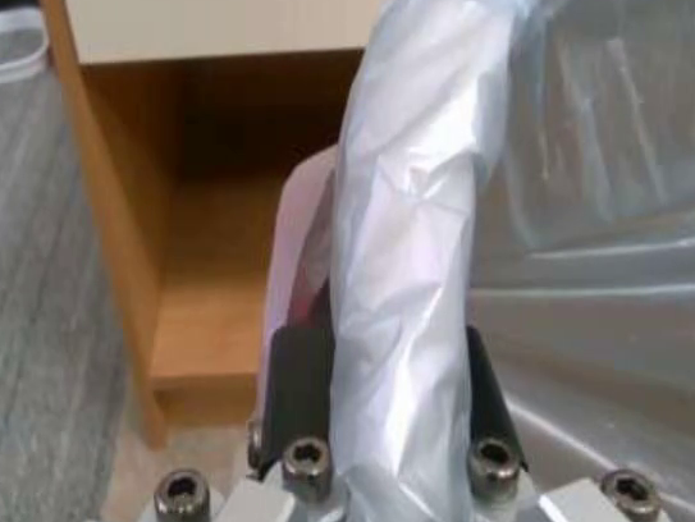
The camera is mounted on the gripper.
Pixel (32,256) — depth? [m] Roughly is fine.
=> About 0.66m.
If I'm looking through this camera, how far away is pixel (68,1)? [m] Roughly is fine.
=> Somewhere near 0.32m.
I want to know how far pixel (115,375) is from the camera. [m] Roughly is fine.
=> Maybe 0.58m.
